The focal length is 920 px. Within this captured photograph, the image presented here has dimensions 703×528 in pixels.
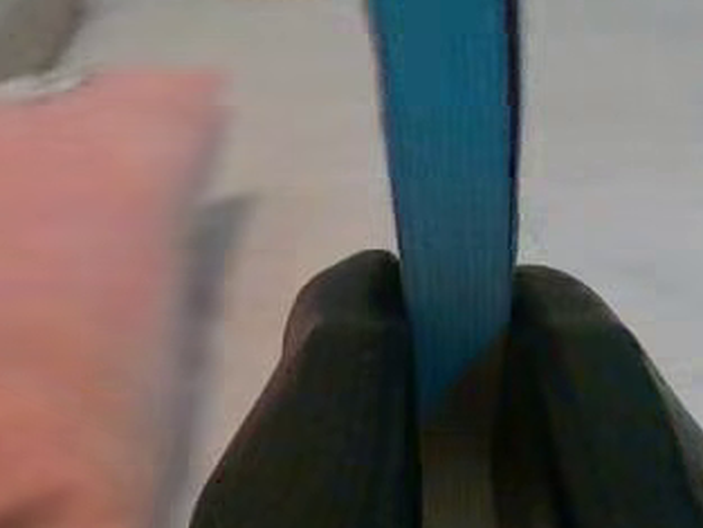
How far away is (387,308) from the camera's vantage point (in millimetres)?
81

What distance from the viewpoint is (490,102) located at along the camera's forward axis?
70 millimetres

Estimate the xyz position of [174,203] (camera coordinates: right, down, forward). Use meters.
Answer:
(-0.082, -0.028, 0.423)

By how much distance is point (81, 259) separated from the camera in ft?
1.130

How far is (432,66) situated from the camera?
6.9 centimetres

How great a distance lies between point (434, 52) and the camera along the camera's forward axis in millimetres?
69

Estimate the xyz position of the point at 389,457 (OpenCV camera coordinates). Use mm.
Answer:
(3, 14, 65)

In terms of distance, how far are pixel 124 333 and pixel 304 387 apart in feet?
0.880

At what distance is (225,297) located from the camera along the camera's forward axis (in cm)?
49.5

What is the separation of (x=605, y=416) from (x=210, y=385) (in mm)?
383

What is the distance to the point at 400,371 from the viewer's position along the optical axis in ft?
0.240

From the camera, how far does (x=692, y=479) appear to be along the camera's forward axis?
0.211 feet

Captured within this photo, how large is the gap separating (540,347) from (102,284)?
287 millimetres

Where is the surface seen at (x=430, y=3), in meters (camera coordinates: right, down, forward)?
(0.006, -0.020, 0.068)

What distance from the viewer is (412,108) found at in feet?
0.231
